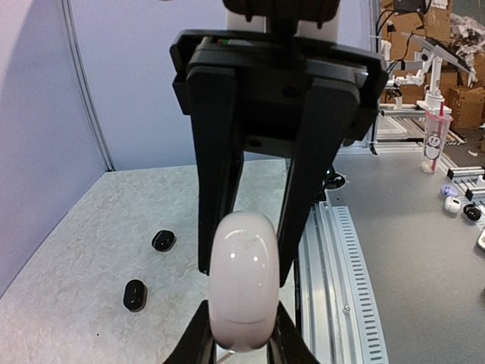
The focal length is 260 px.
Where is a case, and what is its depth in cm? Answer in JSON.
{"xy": [244, 276], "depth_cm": 6.6}
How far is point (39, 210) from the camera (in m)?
0.62
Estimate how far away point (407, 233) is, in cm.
47.3
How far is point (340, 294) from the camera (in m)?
0.39
